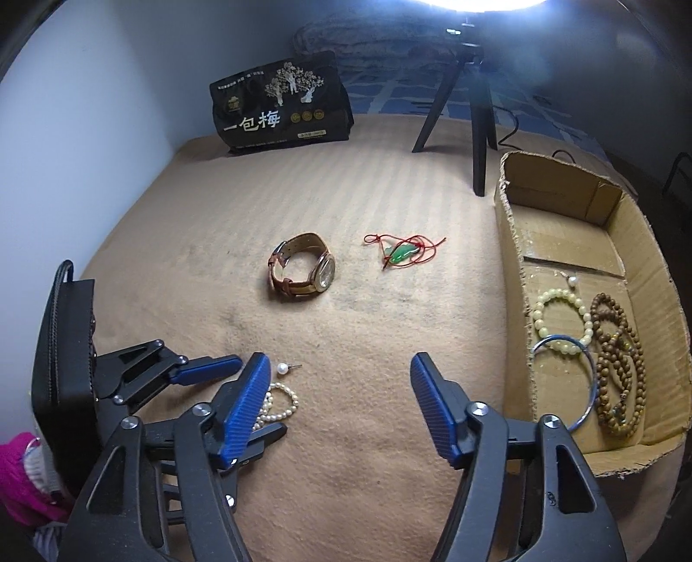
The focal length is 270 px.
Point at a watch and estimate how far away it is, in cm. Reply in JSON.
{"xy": [320, 278], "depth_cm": 21.4}
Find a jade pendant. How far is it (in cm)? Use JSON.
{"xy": [405, 250], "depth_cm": 22.6}
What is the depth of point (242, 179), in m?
0.37
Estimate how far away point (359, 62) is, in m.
0.74
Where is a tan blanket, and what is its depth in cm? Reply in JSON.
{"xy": [357, 483], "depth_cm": 13.4}
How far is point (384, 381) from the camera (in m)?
0.17
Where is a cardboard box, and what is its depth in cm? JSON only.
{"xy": [563, 217], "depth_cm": 20.7}
